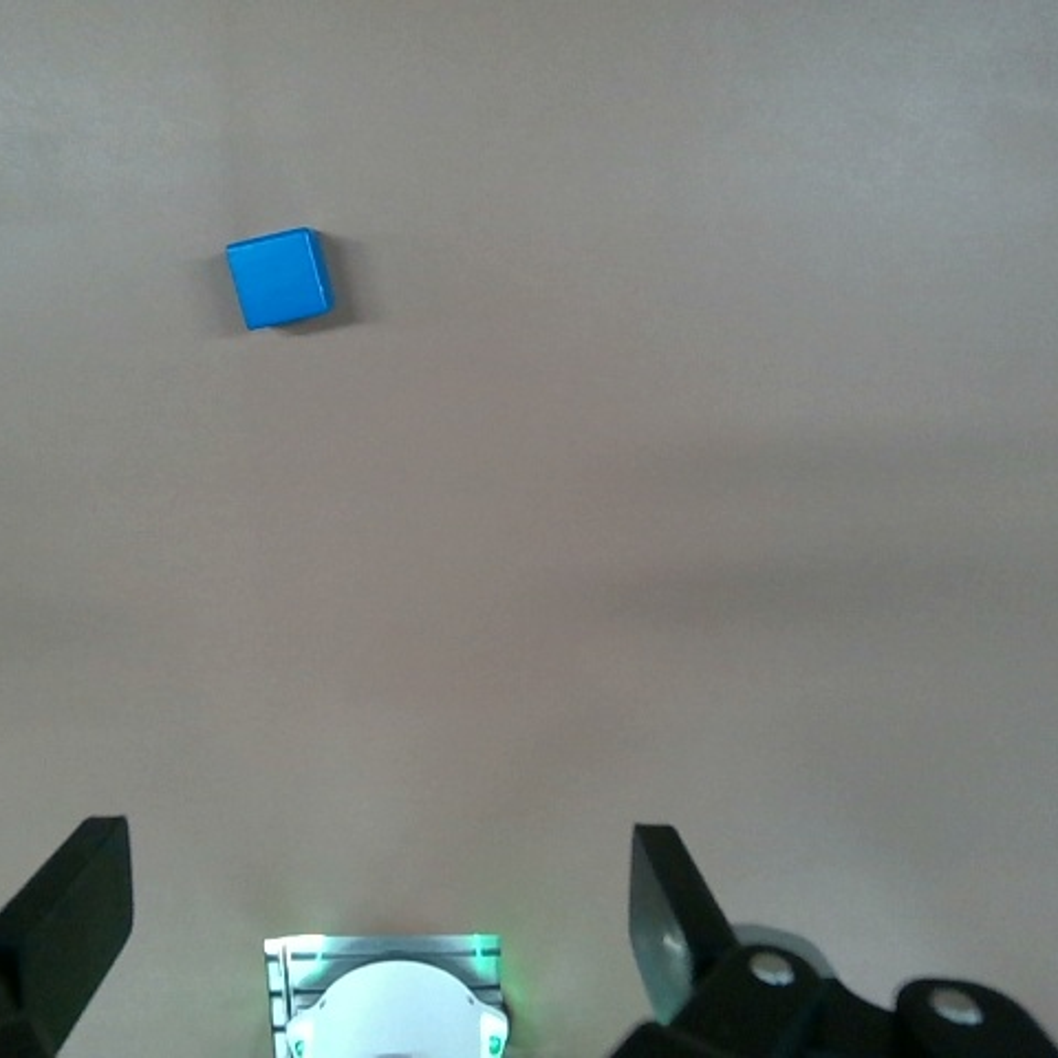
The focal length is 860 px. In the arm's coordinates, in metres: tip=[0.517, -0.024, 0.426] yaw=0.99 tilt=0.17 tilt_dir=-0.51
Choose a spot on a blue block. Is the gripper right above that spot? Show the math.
Blue block: pixel (281, 270)
Where the gripper would land: (415, 439)
Gap right in the picture ≈ -0.074 m
Gap up in the picture ≈ 0.109 m
Picture right, in the arm's axes = (cos(yaw), sin(yaw)) = (cos(0.99), sin(0.99)) = (0.549, 0.836)
Picture up, in the arm's axes = (-sin(yaw), cos(yaw)) = (-0.836, 0.549)
Move = gap right * picture right + gap up * picture up = -0.074 * (0.549, 0.836) + 0.109 * (-0.836, 0.549) = (-0.132, -0.002) m
Target = tip + move = (0.517, -0.024) + (-0.132, -0.002) = (0.385, -0.026) m
Distance to move = sqrt((-0.132)^2 + (-0.002)^2) = 0.132 m
Lined up (within 0.02 m)? 0.132 >= 0.02, so no
